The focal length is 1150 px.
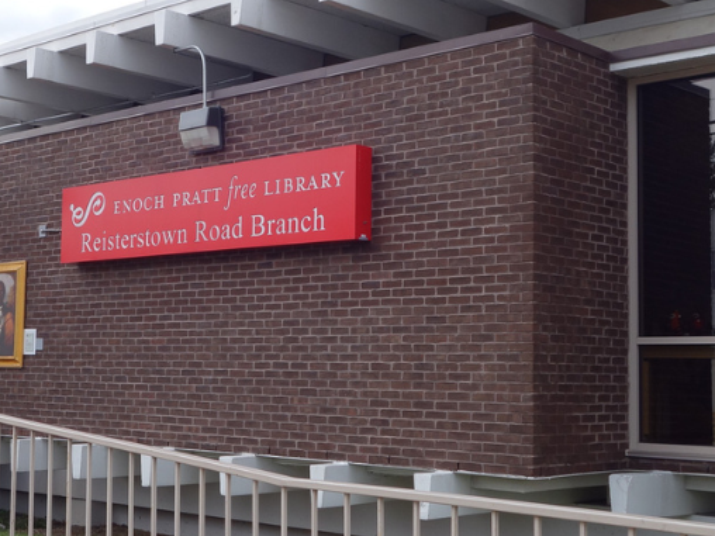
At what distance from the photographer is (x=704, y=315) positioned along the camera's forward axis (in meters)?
8.77

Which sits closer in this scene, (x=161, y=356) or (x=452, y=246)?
(x=452, y=246)

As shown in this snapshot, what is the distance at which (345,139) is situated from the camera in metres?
9.30

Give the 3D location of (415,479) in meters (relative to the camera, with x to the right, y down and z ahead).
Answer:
(0.41, 1.50, 8.32)

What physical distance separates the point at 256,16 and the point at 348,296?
9.29 ft

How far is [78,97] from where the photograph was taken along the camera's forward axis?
1323cm

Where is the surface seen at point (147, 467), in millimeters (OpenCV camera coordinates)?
(-1773, 1687, 9619)

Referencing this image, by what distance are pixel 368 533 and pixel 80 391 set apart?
318cm

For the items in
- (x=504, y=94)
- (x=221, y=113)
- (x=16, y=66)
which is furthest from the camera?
(x=16, y=66)

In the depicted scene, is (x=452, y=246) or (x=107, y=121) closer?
(x=452, y=246)

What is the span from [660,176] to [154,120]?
456 centimetres

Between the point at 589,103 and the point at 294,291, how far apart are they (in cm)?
273

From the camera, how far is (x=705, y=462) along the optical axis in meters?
8.52

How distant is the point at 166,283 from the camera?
34.2 ft

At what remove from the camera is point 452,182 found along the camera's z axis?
8.67 meters

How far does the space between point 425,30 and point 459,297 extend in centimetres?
316

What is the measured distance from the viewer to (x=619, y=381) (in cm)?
900

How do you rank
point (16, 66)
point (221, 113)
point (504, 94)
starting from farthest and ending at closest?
point (16, 66) > point (221, 113) > point (504, 94)

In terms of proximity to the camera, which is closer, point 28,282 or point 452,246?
point 452,246

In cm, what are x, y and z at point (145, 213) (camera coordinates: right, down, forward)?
(-195, -51, 1050)

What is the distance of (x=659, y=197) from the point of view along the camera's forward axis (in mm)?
9184

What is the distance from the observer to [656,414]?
8970 millimetres

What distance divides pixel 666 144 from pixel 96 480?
6112 millimetres
